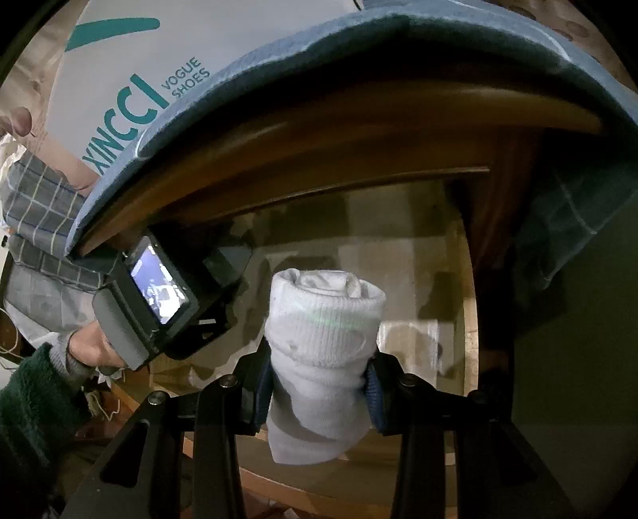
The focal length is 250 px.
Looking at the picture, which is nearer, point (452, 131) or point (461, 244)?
point (452, 131)

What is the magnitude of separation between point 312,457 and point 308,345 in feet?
0.215

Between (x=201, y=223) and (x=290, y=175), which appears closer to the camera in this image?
(x=290, y=175)

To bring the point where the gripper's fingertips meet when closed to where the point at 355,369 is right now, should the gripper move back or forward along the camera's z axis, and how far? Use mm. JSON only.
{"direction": "back", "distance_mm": 38}

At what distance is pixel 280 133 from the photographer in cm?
7.0

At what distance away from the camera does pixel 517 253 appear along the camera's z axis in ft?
0.531

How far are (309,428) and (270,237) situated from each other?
27.8 centimetres

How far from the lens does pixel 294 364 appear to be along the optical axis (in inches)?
3.53

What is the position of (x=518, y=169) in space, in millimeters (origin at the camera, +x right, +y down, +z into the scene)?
(110, -55, 93)

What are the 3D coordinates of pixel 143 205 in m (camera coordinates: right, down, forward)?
(-0.099, -0.037, 0.109)

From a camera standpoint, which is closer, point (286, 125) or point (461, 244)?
point (286, 125)

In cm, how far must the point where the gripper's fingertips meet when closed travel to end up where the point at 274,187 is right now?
9.3

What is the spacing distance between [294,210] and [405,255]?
16.8 centimetres

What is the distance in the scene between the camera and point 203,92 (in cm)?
4.5

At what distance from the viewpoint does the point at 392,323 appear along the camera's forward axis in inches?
9.07

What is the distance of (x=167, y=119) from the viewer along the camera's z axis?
0.170ft

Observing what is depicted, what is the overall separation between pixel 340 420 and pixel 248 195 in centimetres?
14.0

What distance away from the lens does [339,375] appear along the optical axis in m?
0.089

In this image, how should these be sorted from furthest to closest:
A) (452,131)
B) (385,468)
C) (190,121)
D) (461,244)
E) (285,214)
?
(285,214) > (461,244) > (385,468) > (452,131) > (190,121)

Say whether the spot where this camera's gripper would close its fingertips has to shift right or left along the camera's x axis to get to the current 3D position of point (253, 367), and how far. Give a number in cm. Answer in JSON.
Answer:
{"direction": "left", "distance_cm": 2.6}

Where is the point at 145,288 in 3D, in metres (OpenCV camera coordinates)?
(-0.153, 0.015, 0.178)

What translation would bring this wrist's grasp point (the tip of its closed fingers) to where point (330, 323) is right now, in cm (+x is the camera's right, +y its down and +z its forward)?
(0.3, -1.8, -4.3)

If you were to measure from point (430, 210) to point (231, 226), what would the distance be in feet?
0.981

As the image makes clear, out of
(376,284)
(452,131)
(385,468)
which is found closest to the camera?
(452,131)

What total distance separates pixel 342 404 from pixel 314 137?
10.2 centimetres

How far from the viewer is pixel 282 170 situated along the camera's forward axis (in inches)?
4.99

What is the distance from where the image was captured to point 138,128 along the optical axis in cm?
12.5
